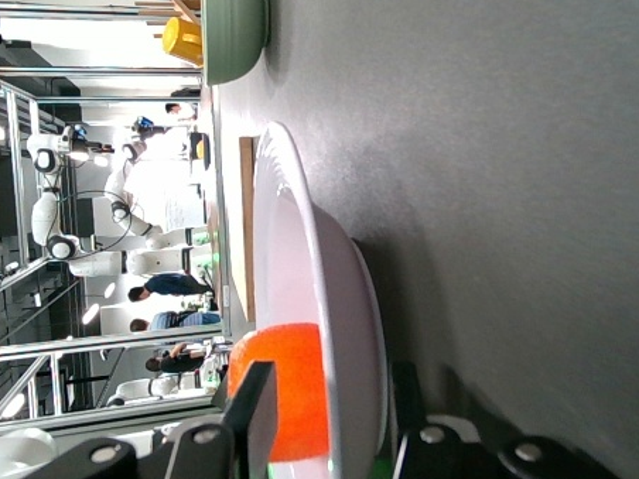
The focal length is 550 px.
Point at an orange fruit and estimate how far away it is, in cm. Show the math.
Position in the image: (291, 346)
Opposite edges: (269, 326), (285, 459)
Size in the image = sqrt((285 - 269)**2 + (459 - 326)**2) = 134 px
Actual size ~ 5.4 cm
Depth = focal length * actual size / size in the image = 550 * 5.4 / 134 = 22.2 cm
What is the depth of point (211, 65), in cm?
47.5
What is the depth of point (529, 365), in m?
0.121
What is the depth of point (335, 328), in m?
0.165
